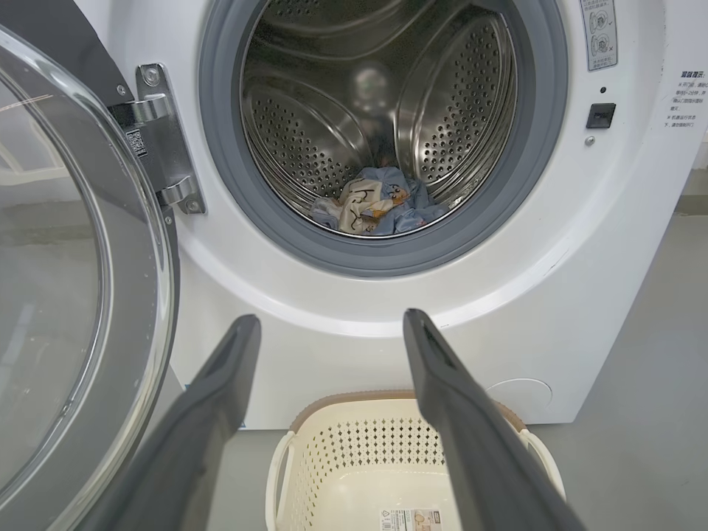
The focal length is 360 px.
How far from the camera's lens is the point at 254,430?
0.561 metres

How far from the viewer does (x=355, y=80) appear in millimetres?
589

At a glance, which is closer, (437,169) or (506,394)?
(506,394)

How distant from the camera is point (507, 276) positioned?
1.304 ft

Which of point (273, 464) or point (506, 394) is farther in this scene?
point (506, 394)

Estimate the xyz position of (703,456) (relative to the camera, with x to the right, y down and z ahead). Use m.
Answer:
(0.477, 0.261, 0.485)

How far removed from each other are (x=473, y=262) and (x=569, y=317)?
0.428 ft

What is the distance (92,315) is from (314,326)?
0.229 metres

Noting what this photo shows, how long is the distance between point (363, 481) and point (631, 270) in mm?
413

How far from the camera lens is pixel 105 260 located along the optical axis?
9.20 inches

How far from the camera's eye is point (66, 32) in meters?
0.202

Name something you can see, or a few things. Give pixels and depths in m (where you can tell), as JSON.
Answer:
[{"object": "clothes", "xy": [376, 206], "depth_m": 0.590}, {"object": "washing machine", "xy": [609, 243], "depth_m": 0.357}, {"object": "door", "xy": [4, 280]}, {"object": "basket", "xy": [379, 442], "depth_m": 0.486}, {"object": "drum", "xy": [445, 96], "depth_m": 0.579}]

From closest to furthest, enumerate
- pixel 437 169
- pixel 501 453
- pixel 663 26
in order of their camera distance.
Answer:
pixel 501 453 < pixel 663 26 < pixel 437 169

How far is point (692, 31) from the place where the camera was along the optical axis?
0.848 ft

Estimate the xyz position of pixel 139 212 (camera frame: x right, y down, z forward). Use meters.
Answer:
(-0.119, -0.030, 0.194)

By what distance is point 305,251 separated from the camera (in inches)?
15.10

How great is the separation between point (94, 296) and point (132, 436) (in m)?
0.101

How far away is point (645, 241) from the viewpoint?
0.356 meters
